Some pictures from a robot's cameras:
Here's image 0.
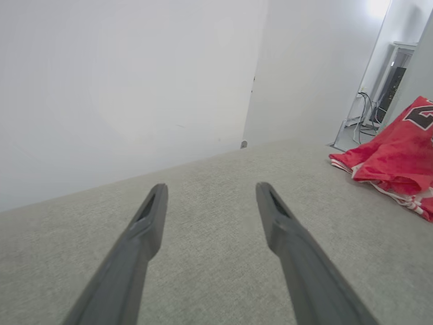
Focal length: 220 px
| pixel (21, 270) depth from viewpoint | 18 centimetres |
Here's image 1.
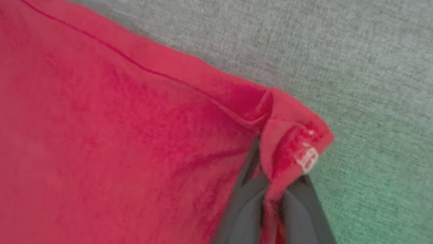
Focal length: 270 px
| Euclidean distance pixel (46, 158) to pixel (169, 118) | 5 centimetres |
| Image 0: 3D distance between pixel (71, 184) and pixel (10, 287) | 28 centimetres |
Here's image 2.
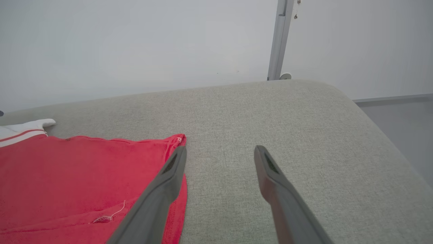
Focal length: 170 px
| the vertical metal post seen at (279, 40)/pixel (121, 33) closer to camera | pixel (121, 33) |
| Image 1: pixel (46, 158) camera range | 12 centimetres |
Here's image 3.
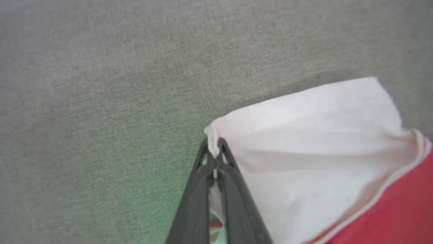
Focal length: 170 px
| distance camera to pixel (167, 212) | 11 centimetres |
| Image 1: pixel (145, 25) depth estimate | 11 centimetres |
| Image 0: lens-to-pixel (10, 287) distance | 17 centimetres |
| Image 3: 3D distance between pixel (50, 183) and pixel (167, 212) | 9 centimetres |
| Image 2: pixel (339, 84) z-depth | 73 centimetres |
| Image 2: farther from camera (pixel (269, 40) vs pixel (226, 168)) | pixel (269, 40) |
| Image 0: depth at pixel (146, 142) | 50 centimetres |
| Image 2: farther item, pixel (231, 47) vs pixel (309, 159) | pixel (231, 47) |
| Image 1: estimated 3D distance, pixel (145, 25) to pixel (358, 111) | 9 centimetres |
